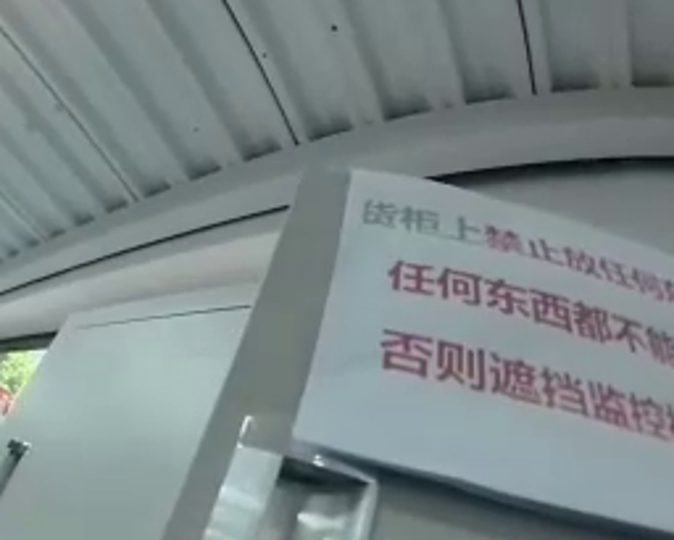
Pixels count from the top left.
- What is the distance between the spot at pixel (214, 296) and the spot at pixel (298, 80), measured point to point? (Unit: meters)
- 1.103 m
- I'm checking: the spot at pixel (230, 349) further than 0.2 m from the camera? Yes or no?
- Yes
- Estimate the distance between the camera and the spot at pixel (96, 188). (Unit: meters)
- 1.560 m
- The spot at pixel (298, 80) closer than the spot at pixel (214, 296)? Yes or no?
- No
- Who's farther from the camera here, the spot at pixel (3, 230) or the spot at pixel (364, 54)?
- The spot at pixel (3, 230)
